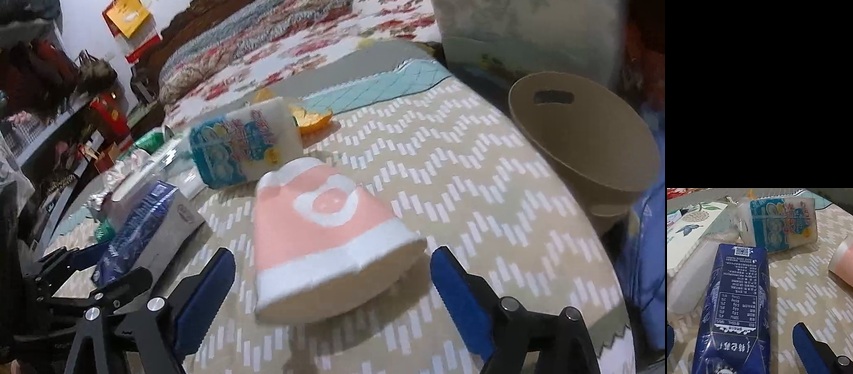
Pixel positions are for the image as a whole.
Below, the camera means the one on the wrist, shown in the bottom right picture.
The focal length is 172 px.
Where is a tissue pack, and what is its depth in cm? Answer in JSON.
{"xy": [783, 223], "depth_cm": 18.4}
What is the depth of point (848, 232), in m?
0.259
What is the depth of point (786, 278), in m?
0.189
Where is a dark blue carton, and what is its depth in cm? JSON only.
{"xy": [733, 318], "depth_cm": 10.5}
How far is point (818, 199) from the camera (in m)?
0.344
